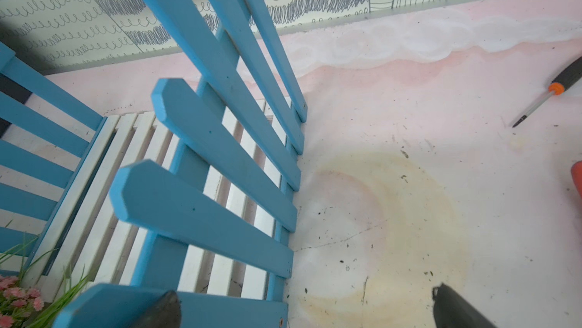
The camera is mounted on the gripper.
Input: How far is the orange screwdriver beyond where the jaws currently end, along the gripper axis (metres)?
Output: It's 0.166 meters.
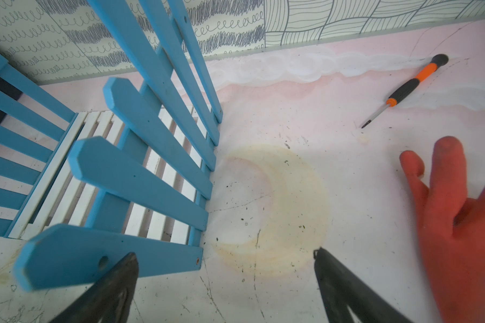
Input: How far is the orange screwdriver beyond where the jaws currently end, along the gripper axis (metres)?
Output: It's 0.176 meters.
